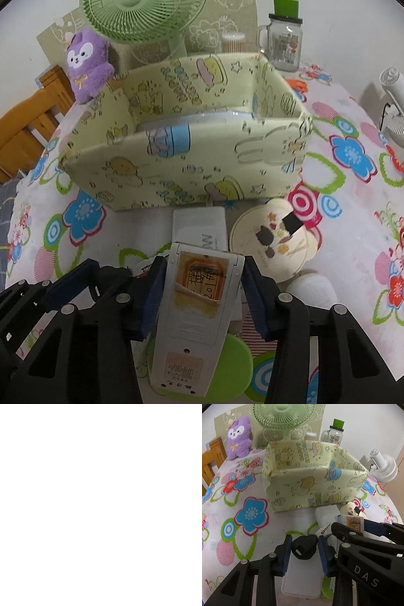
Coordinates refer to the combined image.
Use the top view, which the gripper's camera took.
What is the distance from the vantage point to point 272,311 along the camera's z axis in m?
0.066

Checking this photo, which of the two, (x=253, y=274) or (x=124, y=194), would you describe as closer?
(x=253, y=274)

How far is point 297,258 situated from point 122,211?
19.2 centimetres

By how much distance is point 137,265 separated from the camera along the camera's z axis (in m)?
0.176

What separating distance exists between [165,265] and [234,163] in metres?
0.085

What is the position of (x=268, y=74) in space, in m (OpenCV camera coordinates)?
(0.066, -0.132, 0.156)

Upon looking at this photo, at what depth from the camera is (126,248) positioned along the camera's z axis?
0.186 meters

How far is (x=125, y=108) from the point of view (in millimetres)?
225

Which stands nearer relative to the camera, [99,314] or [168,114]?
[99,314]

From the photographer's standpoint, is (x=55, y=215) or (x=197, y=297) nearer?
(x=197, y=297)

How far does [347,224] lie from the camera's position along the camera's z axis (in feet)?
0.526

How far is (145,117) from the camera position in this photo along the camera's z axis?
254mm

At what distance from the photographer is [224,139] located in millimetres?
114

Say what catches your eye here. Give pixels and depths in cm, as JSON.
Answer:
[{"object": "box", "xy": [186, 174], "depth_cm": 14.5}]

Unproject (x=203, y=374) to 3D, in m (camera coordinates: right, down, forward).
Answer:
(0.001, 0.112, 0.087)

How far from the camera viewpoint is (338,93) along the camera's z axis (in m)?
0.278

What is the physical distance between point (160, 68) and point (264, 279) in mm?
245

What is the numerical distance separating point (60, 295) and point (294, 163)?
192 millimetres
